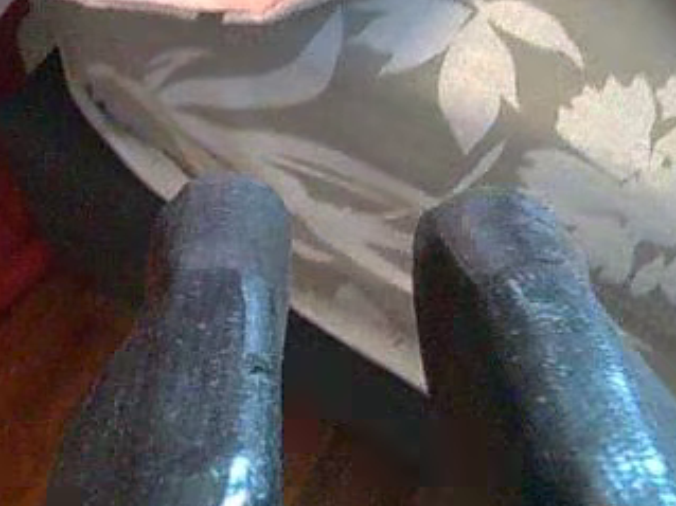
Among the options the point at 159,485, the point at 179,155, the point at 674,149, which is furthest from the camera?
the point at 179,155

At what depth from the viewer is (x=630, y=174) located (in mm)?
317

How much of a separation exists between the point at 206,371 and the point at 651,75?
286mm

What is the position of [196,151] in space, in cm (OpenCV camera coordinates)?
(-7.2, -5.1, 42.4)

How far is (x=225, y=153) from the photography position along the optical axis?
0.411 meters

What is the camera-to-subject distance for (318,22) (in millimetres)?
335

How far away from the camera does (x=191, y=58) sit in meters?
0.371

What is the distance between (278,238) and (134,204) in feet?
1.386

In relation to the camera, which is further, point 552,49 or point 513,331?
point 552,49

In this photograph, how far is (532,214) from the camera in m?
0.088

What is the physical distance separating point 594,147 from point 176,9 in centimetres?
16.1

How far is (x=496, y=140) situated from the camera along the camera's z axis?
13.00 inches

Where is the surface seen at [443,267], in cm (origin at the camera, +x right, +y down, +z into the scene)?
(1.0, 0.1, 8.6)

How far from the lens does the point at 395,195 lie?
37.4cm

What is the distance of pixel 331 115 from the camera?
0.358 m

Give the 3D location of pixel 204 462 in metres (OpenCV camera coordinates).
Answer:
(-0.009, 0.014, 0.059)

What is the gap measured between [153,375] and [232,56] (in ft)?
1.025

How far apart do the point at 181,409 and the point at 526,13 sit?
0.949ft

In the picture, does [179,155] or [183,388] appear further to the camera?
[179,155]

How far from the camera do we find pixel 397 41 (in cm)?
32.9

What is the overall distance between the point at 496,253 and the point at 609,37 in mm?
261

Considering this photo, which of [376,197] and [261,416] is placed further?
[376,197]

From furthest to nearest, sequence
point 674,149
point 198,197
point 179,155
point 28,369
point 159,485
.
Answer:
point 28,369
point 179,155
point 674,149
point 198,197
point 159,485
